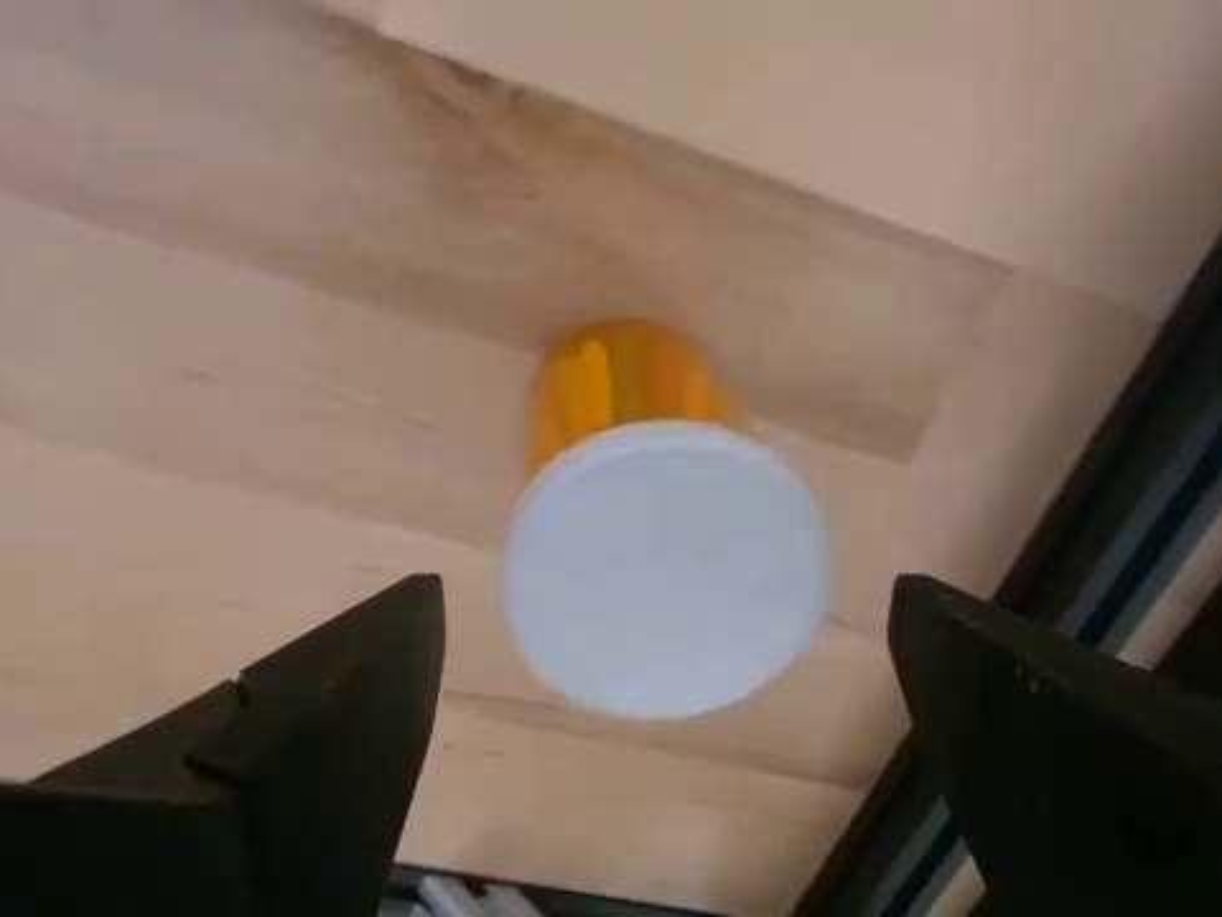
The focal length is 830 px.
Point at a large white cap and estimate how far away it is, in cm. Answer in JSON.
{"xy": [665, 551], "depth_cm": 10.8}
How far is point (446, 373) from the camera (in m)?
0.166
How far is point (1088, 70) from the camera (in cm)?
14.9
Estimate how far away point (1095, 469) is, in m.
0.180
